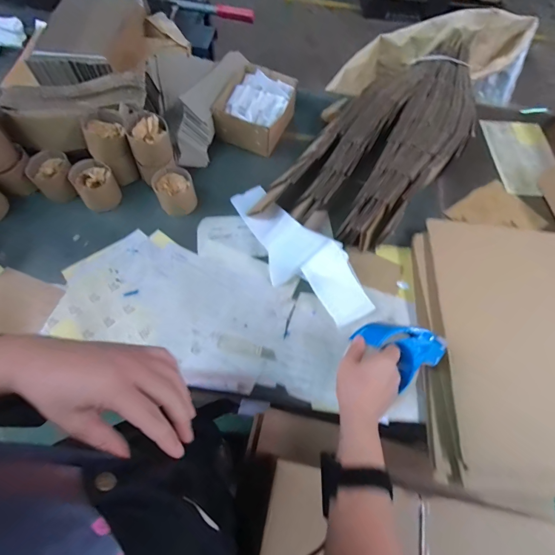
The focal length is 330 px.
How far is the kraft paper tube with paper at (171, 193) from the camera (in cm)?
73.0
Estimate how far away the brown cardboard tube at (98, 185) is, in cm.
72.3
